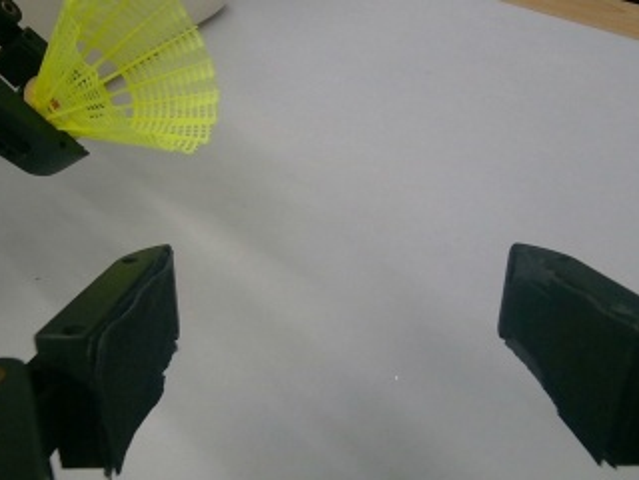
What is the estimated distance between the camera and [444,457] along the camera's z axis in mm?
163

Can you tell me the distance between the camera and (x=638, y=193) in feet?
0.781

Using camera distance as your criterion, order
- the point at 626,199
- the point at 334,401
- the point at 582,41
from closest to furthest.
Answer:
the point at 334,401
the point at 626,199
the point at 582,41

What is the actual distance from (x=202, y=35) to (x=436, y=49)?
0.181 meters

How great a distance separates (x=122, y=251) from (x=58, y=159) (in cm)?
6.9

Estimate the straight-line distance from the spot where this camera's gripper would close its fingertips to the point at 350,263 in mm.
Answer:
101

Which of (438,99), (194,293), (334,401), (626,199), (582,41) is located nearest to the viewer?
(334,401)

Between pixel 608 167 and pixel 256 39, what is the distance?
0.255 m

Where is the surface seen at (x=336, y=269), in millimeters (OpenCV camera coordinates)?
(8, 14, 211)

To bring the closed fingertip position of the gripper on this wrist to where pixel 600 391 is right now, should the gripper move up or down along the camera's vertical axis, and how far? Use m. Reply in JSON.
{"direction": "down", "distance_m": 0.019}

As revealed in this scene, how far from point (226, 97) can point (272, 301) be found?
16.0 cm

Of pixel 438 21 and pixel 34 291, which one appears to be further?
pixel 438 21

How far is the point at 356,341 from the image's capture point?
0.623 feet

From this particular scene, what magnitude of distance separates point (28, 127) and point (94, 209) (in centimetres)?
9.4

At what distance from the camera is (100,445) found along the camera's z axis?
6.5cm

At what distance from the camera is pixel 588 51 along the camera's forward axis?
1.041ft

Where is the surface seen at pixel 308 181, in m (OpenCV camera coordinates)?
(-0.006, -0.033, 0.245)

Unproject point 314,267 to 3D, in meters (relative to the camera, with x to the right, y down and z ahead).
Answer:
(-0.003, 0.013, 0.212)

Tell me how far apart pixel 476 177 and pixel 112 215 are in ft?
0.664

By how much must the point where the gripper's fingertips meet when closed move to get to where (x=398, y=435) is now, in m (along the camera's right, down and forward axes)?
(0.026, 0.068, 0.055)

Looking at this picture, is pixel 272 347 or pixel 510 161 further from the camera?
pixel 510 161

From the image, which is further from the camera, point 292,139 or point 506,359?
point 292,139

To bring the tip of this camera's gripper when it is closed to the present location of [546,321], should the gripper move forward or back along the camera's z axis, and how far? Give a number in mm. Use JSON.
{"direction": "back", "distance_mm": 27}

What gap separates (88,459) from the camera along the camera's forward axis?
66 millimetres

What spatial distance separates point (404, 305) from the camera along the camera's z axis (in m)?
0.200

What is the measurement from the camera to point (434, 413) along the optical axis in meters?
0.172

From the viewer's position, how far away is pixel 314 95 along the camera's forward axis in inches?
11.49
